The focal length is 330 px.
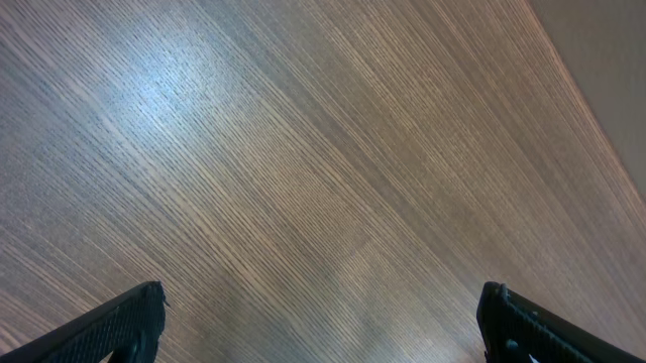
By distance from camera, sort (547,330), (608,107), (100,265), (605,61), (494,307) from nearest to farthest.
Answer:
1. (547,330)
2. (494,307)
3. (100,265)
4. (605,61)
5. (608,107)

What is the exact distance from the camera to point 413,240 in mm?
293

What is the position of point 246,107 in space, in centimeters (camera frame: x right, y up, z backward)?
(-6.0, 5.8, -25.4)

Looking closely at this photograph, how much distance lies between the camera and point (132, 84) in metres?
0.231

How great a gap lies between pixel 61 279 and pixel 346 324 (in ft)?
0.694

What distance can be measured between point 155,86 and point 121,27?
4.6 cm

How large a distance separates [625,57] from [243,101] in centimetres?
34.6

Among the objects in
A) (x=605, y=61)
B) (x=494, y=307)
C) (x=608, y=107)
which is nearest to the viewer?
(x=494, y=307)

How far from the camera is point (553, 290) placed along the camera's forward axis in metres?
0.339

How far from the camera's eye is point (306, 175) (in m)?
0.267

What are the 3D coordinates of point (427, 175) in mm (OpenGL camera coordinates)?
(94, 6, -298)

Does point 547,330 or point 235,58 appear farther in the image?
point 235,58

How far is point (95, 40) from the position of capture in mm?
225

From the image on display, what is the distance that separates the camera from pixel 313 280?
0.268 m

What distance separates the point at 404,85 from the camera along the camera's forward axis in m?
0.292

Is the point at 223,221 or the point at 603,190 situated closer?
the point at 223,221

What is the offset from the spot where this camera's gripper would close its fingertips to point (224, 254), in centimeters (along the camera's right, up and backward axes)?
(-7.4, -2.1, -15.3)

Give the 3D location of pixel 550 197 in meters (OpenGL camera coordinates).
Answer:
(0.236, -0.016, -0.338)

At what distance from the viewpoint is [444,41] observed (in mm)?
304

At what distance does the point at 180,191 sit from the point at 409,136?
0.641 feet

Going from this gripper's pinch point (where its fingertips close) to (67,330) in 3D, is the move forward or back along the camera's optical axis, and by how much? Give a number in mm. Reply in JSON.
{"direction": "back", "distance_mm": 31}

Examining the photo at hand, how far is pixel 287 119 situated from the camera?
0.262m

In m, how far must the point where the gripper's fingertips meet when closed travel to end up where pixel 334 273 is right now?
0.183

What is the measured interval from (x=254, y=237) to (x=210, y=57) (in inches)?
5.54

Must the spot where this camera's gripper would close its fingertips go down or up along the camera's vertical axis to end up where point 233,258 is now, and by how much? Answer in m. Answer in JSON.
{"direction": "down", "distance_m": 0.025}

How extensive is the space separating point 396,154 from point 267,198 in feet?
0.387
